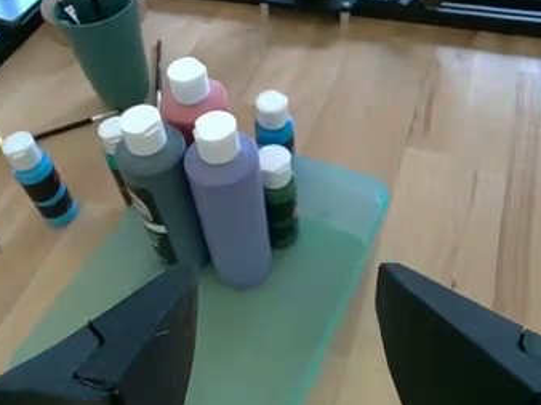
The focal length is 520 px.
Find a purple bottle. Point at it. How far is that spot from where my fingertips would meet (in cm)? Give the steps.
Where the fingertips would meet: pixel (286, 284), depth ~ 11.0 cm
Purple bottle: pixel (229, 200), depth ~ 34.2 cm
Forward = object depth - fingertip depth = 34.2 - 11.0 = 23.2 cm
Right of the fingertips ~ -1.6 cm
Down from the fingertips ~ -1.5 cm
Total distance = sqrt(forward**2 + right**2 + down**2) = sqrt(23.2**2 + (-1.6)**2 + (-1.5)**2) = 23.3 cm
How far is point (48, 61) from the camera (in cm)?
67.2
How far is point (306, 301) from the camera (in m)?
0.419
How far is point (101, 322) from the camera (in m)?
0.076
